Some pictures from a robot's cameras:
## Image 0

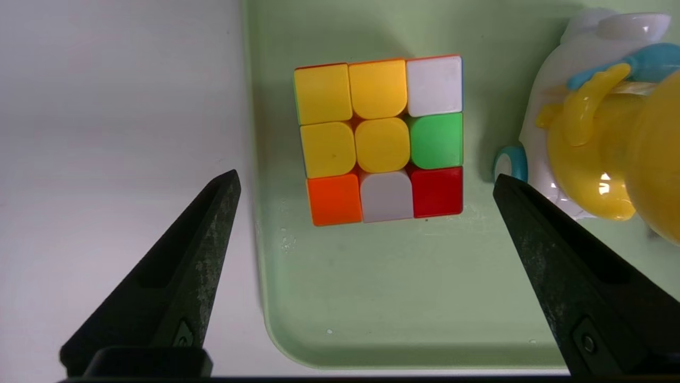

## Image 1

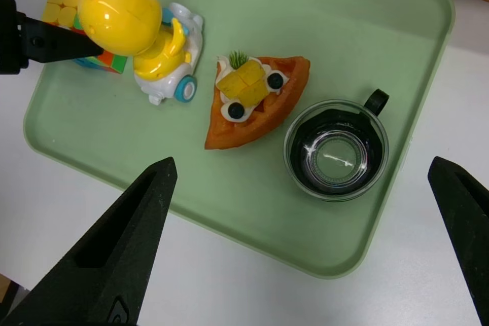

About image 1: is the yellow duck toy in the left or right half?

left

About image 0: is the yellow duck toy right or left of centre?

right

